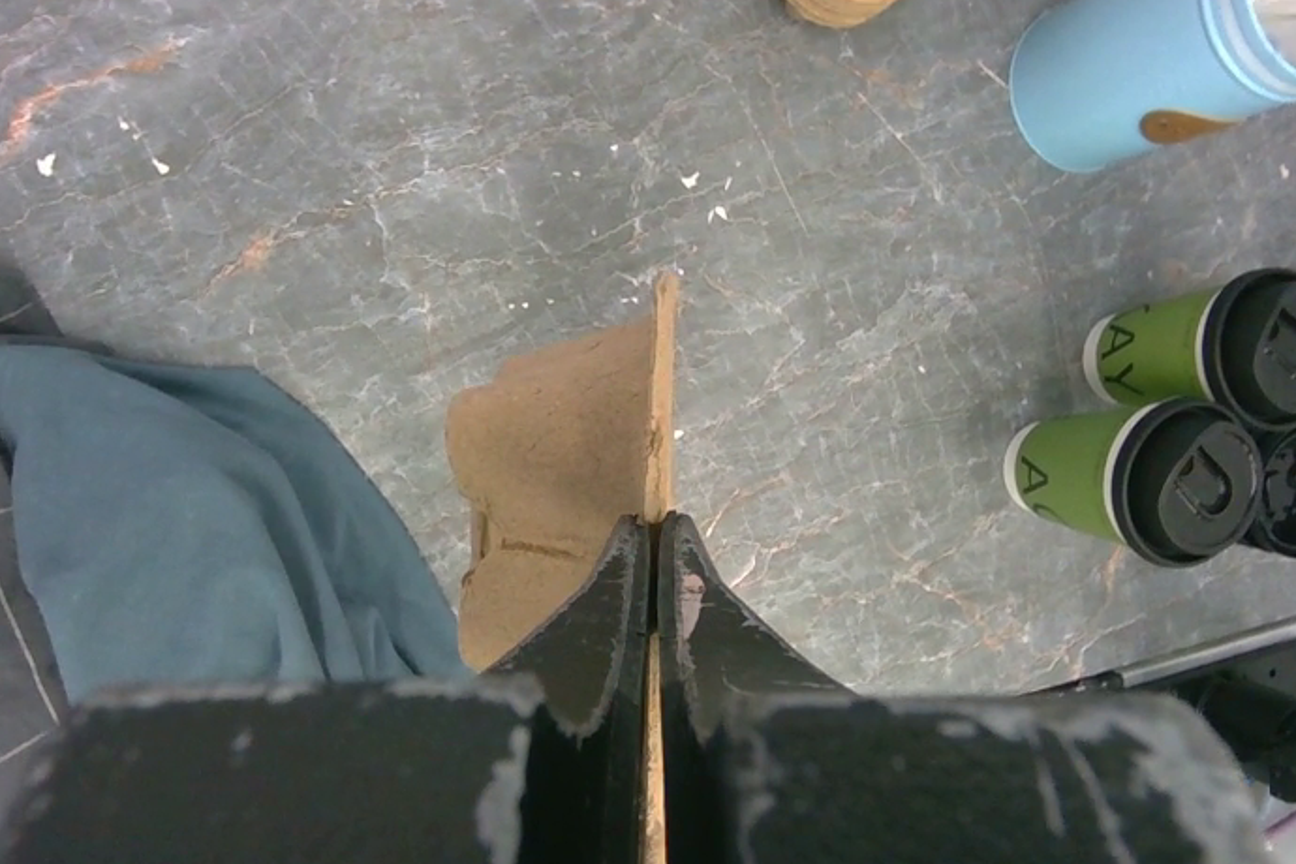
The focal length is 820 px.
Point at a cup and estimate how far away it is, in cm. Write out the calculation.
Pixel: (1142, 476)
Edges: (1122, 409), (1146, 558)
Apparent size = √((1146 − 1122)² + (558 − 409)²) = 151 px
Real size ≈ 8.0 cm
Distance = focal length × real size ÷ apparent size = 820 × 8.0 ÷ 151 = 43.4 cm
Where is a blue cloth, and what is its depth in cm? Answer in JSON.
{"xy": [218, 556], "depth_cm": 31.1}
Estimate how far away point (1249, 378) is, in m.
0.43
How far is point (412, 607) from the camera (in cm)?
41.4
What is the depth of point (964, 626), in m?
0.52
